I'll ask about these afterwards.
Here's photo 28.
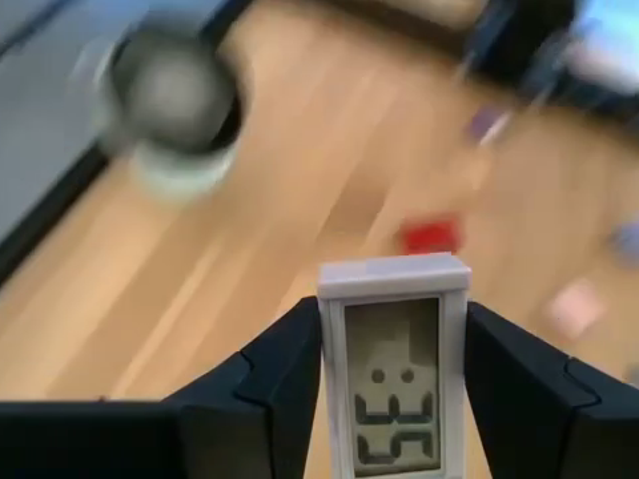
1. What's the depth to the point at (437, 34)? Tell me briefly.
The point at (437, 34) sits about 58.8 cm away.
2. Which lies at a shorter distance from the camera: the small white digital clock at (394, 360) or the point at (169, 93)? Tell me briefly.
I'd say the small white digital clock at (394, 360).
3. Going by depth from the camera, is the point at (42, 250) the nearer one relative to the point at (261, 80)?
Yes.
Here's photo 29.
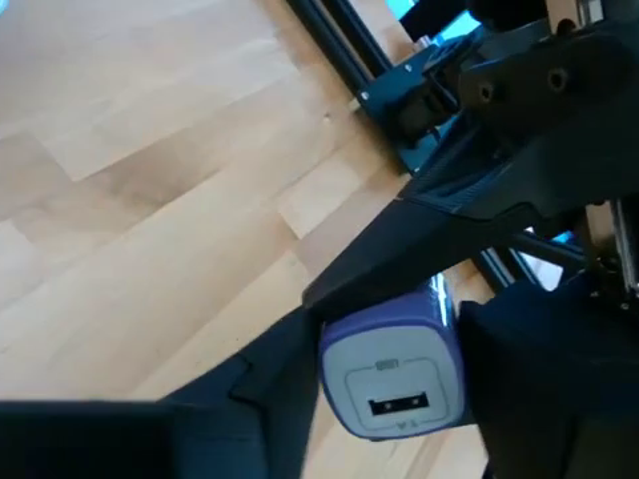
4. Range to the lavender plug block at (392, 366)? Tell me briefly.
Roughly 8.7 cm.
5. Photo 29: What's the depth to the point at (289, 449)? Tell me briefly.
It's about 7.4 cm away.
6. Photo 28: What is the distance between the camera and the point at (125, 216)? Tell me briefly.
Estimated at 46.0 cm.
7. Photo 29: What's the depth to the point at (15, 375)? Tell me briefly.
Somewhere near 27.3 cm.
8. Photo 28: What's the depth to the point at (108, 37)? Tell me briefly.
Approximately 180.3 cm.
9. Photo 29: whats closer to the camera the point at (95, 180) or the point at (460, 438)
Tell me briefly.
The point at (95, 180) is the nearer one.
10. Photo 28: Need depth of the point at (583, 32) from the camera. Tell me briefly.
The camera is 60.3 cm from the point at (583, 32).
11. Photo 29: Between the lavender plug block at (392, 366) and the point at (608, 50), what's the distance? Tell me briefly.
7.2 cm or so.
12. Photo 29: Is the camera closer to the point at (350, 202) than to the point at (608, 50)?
No.
